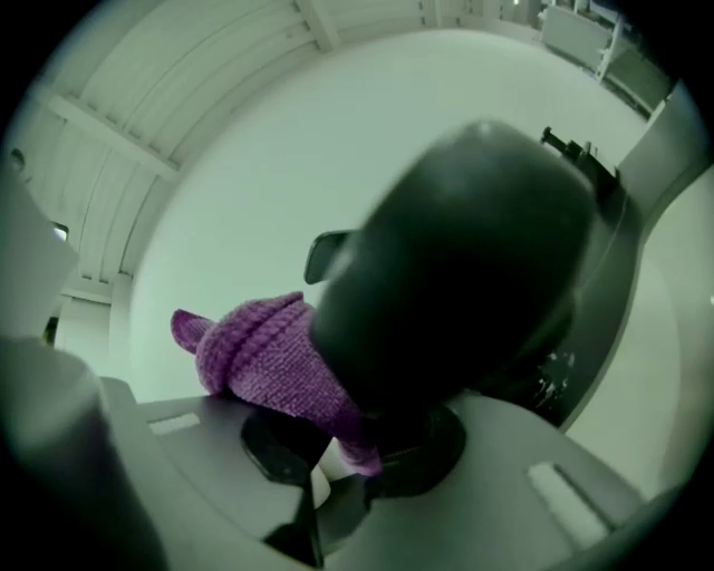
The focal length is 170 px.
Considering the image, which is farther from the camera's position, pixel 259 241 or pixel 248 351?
pixel 259 241

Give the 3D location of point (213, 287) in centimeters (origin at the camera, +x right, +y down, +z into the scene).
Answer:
(-30.9, 0.5, 29.5)

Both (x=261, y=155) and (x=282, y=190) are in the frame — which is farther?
(x=261, y=155)

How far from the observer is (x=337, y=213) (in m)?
0.232

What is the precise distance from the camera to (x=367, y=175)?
9.15 inches

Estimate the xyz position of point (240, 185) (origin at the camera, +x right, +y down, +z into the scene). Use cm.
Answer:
(-31.1, -26.1, 35.3)

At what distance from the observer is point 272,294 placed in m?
0.236

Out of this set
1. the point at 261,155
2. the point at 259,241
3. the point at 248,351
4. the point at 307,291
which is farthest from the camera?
the point at 261,155

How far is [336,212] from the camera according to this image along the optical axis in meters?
0.233

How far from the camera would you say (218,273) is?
298 mm

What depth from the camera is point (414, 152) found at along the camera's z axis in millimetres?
218

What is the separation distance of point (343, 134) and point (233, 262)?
0.340m

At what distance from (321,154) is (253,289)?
0.283 metres

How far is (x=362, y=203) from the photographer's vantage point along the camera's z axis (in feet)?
0.734

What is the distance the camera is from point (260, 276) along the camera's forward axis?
9.96 inches

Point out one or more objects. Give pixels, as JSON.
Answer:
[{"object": "black faucet", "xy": [470, 258]}, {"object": "purple cloth", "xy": [262, 350]}]

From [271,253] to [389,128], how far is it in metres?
0.314

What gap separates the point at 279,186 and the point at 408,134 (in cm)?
26.3
